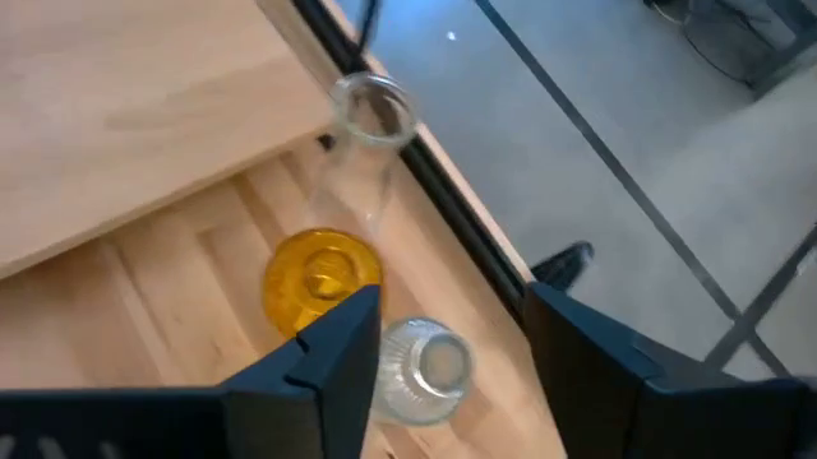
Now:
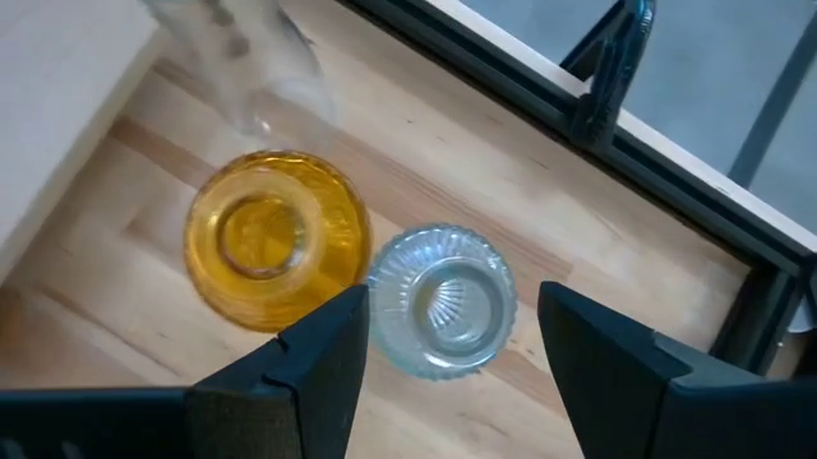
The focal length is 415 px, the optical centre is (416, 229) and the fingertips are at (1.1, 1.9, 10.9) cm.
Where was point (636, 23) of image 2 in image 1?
[577, 261]
